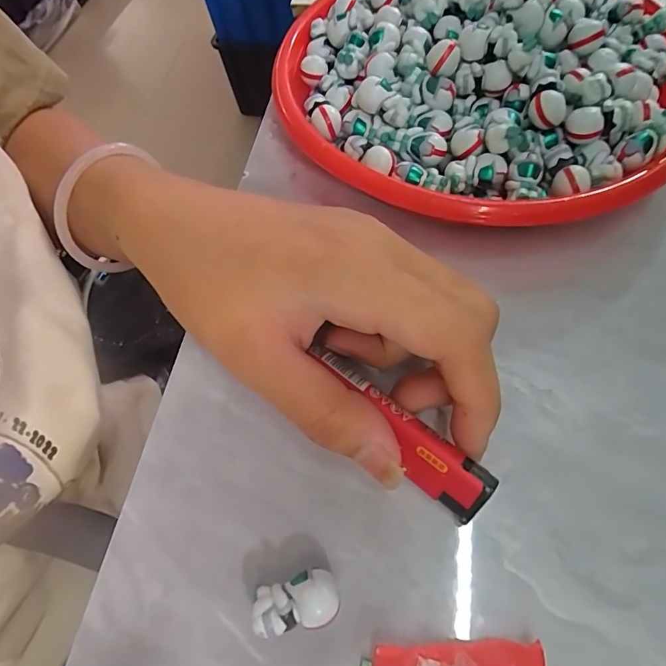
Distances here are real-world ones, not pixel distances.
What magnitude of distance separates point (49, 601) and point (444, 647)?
0.727ft

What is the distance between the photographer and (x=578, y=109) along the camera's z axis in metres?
0.170

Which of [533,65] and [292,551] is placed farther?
[533,65]

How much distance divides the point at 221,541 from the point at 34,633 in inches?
6.63

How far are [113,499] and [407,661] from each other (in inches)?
8.21

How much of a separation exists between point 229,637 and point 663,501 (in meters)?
0.141

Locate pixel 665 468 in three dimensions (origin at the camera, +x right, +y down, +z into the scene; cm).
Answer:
(11.0, 4.4, 14.5)

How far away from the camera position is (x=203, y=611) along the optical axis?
0.462 feet

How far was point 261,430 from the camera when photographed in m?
0.163

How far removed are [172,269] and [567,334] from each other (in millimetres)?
146

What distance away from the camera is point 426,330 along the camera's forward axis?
0.404ft

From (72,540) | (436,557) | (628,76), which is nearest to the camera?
(436,557)

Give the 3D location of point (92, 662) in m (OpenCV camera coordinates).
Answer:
(-0.070, 0.096, 0.138)

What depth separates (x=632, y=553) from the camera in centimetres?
13.6

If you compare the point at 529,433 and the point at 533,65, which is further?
the point at 533,65

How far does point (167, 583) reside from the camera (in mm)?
145

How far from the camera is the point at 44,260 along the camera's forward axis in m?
0.222

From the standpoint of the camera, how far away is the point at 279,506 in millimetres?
152

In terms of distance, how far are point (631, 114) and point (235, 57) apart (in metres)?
1.326

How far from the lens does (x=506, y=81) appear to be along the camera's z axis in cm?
18.6

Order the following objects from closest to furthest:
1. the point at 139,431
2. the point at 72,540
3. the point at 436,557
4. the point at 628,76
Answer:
1. the point at 436,557
2. the point at 628,76
3. the point at 72,540
4. the point at 139,431

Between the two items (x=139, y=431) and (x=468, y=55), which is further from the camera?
(x=139, y=431)

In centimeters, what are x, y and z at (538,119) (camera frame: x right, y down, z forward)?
(8.4, -8.7, 17.5)
